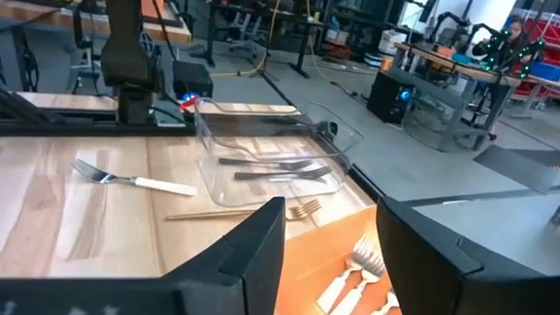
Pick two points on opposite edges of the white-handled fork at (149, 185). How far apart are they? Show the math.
Physical size ≈ 17.6 cm
Edges: (74, 167), (192, 196)
Apparent size = √((192 - 74)² + (196 - 167)²) = 122 px
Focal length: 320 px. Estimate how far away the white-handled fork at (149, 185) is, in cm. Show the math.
Depth = focal length · physical size / apparent size = 320 · 17.6 / 122 = 46.2 cm
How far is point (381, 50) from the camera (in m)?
5.314
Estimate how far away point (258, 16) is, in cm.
410.5
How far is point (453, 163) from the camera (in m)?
3.029
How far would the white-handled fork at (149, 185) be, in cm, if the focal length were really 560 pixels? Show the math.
Depth = focal length · physical size / apparent size = 560 · 17.6 / 122 = 80.8 cm
